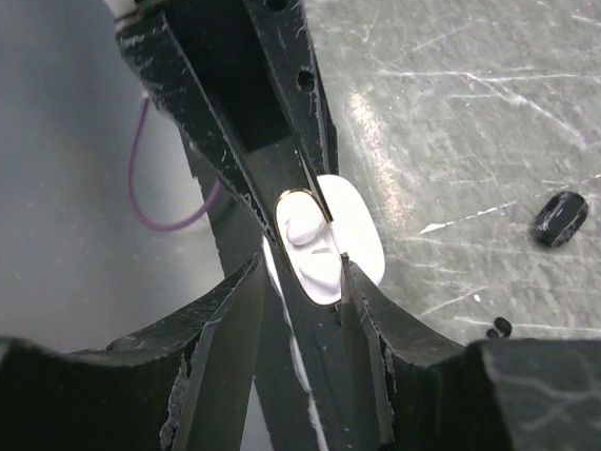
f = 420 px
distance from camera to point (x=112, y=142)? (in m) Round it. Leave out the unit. 0.50
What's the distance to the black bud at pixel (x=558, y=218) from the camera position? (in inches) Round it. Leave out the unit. 16
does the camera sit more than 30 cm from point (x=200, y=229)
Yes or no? Yes
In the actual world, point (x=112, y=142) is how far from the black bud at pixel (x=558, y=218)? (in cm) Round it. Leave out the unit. 51
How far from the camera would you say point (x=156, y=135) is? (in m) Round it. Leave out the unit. 0.50
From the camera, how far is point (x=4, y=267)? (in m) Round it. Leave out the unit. 0.48
